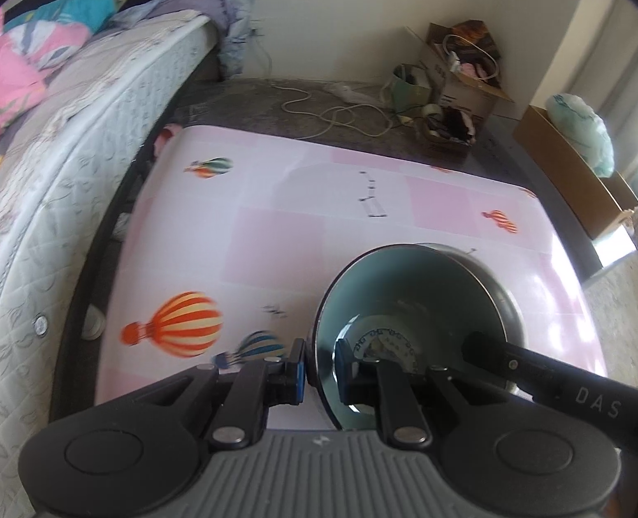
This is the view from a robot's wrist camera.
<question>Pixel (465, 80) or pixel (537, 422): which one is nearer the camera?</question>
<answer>Pixel (537, 422) is closest.</answer>
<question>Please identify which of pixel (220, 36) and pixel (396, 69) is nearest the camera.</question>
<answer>Pixel (220, 36) is in front.</answer>
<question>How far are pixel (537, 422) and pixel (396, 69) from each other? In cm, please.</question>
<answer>Approximately 156cm.</answer>
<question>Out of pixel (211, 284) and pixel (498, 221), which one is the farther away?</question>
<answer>Pixel (498, 221) is further away.</answer>
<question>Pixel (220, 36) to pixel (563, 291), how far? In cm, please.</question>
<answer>145cm</answer>
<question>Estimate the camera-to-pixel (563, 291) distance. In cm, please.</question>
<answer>Maybe 33cm.</answer>
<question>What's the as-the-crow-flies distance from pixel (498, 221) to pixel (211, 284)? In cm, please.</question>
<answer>Estimated: 38cm.</answer>
